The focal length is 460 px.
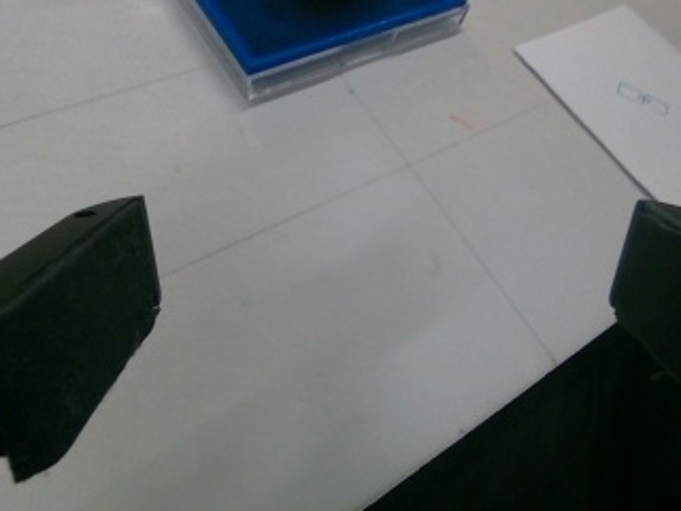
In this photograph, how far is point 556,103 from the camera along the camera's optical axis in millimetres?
246

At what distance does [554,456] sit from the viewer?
170 mm

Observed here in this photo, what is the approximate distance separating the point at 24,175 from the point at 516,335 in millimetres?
207

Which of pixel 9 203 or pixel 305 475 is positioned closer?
pixel 305 475

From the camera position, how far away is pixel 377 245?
195mm

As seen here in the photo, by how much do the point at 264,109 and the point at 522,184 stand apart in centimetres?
12.8

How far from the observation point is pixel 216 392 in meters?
0.16

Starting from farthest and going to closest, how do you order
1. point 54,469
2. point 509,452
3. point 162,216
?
point 162,216 → point 509,452 → point 54,469

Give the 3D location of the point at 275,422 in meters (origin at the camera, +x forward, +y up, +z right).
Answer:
(0.159, -0.057, -0.022)

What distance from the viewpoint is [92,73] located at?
21.3 centimetres

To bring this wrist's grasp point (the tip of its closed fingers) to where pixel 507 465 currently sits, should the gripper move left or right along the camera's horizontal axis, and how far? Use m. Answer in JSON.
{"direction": "right", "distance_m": 0.053}

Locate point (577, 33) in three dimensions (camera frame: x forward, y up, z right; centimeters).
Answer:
(27.4, 13.5, 14.4)

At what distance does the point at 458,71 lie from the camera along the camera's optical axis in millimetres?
247

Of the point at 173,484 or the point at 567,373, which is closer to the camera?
the point at 173,484

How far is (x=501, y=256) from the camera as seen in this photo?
0.658 feet

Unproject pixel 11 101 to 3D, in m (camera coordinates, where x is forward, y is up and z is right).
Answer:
(0.201, 0.066, -0.141)

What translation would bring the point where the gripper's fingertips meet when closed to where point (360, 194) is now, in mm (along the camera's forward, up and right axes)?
(97, 22, 1)

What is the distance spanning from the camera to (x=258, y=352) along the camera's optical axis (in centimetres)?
16.8

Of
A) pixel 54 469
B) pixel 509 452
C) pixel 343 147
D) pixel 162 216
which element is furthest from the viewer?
pixel 343 147

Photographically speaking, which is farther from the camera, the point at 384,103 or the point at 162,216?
the point at 384,103

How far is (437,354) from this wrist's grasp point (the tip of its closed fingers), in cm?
8.7

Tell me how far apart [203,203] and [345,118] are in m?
0.08

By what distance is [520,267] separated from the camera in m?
0.20

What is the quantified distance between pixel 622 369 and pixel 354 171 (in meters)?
0.14

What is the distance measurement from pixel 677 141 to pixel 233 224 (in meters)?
0.24

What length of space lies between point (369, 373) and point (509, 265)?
80 millimetres

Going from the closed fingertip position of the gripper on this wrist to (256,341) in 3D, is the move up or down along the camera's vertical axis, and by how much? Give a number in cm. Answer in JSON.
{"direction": "down", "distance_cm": 3.6}
